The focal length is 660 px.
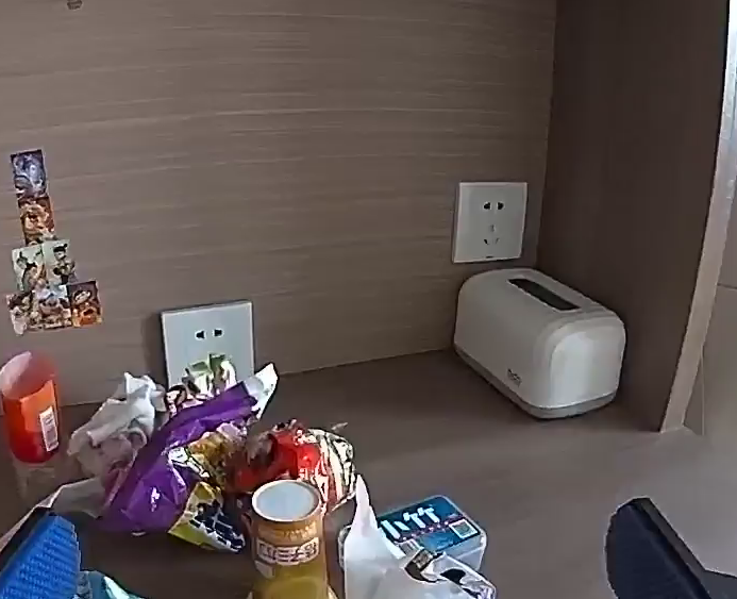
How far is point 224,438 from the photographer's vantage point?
1.376 ft

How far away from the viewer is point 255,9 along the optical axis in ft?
1.689

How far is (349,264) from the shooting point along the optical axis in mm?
634

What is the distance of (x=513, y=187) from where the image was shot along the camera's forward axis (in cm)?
67.3

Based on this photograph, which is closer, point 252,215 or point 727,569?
point 727,569

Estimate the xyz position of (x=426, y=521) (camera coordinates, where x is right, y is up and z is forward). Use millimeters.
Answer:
(38, -142, 402)

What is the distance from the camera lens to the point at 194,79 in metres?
0.517

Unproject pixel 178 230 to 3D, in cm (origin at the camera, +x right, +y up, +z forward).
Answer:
(-16.7, 6.2, 55.7)

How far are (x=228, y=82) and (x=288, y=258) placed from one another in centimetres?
17.3

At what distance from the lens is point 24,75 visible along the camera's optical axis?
0.458m

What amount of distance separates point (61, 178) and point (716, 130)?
542 millimetres

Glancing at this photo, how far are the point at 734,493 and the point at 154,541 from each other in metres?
0.462

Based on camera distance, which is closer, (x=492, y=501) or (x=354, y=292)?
(x=492, y=501)

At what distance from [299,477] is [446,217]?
1.153ft

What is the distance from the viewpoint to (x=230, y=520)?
1.315 feet

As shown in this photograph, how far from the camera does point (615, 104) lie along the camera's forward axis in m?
0.571

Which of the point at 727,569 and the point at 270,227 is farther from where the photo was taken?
the point at 270,227

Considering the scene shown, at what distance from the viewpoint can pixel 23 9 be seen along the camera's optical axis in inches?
17.24

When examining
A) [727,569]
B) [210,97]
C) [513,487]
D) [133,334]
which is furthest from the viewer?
[133,334]

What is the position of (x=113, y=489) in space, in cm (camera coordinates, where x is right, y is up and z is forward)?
(-17.6, -13.1, 41.5)

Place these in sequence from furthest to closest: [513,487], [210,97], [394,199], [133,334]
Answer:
[394,199]
[133,334]
[210,97]
[513,487]

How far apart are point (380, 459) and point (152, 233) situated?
274mm

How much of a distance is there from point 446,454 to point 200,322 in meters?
0.250
